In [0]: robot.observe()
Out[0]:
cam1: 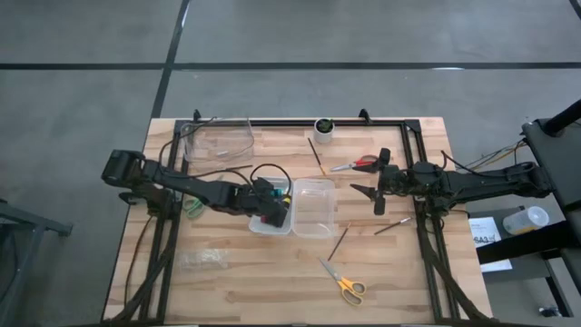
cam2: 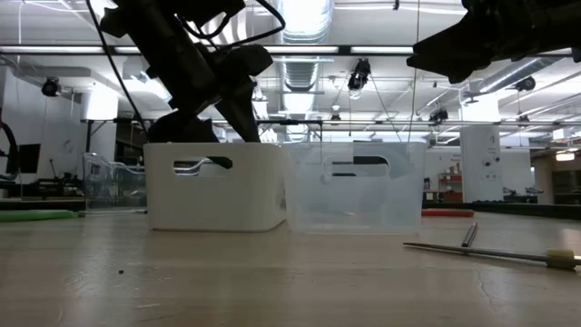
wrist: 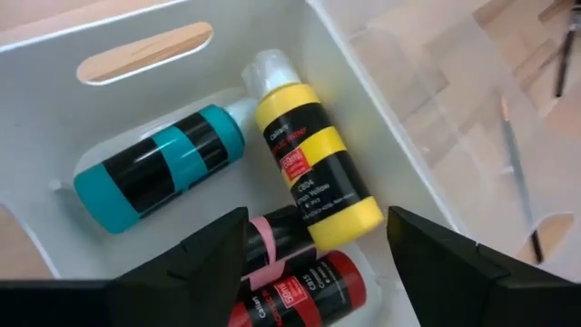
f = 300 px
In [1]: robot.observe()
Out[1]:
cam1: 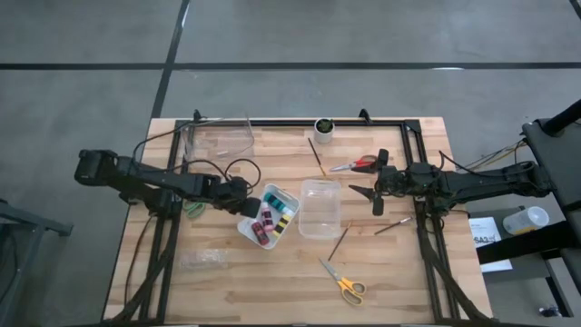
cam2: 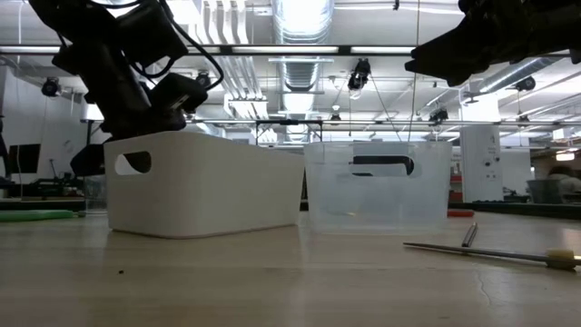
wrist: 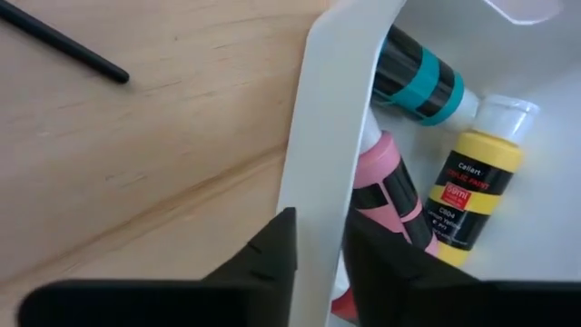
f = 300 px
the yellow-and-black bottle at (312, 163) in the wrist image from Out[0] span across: 3.2cm
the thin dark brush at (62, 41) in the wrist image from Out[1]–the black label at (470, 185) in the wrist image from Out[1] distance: 19.3cm
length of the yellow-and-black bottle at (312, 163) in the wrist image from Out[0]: 10.5cm
